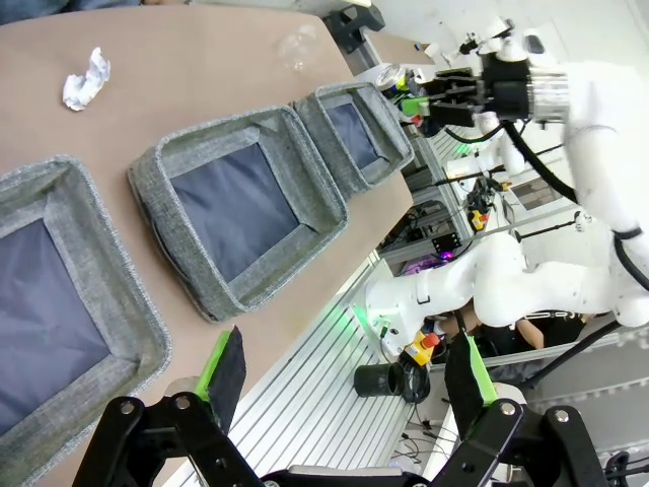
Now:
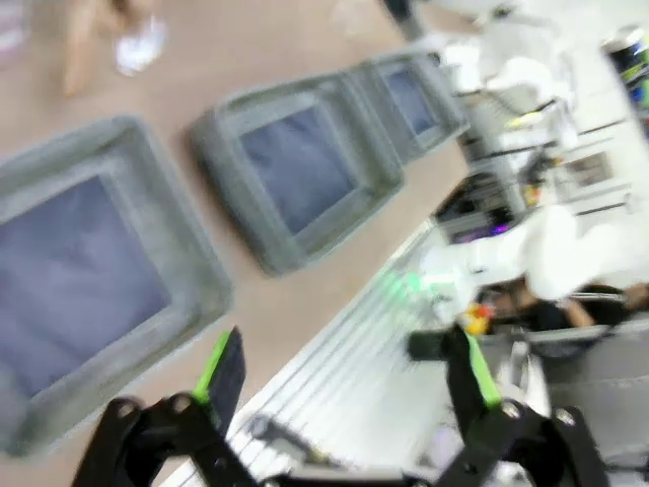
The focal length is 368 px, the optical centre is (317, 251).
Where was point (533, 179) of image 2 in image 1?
[481, 204]
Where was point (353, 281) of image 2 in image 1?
[297, 321]
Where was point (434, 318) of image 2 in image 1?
[381, 351]
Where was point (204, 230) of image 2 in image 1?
[139, 281]
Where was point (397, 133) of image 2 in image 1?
[340, 169]
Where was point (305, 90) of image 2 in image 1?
[246, 127]
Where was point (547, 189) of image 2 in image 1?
[495, 213]
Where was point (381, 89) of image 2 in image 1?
[324, 123]
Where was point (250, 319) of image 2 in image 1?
[190, 368]
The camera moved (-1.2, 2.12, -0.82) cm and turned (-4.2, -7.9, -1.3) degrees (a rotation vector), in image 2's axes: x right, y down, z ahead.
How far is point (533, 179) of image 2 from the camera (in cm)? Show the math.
Match in image 1: (481, 204)
Lens distortion: too large to triangulate
Estimated depth ≈ 146.2 cm
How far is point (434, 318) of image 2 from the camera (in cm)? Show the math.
Match in image 1: (381, 351)
Lens distortion: small
Corrected for the turn = (381, 351) rotated by (4.2, 7.9, 1.3) degrees = (431, 327)
Parallax in y = 327 - 318 = 9 px, too small to triangulate
Estimated depth ≈ 85.8 cm
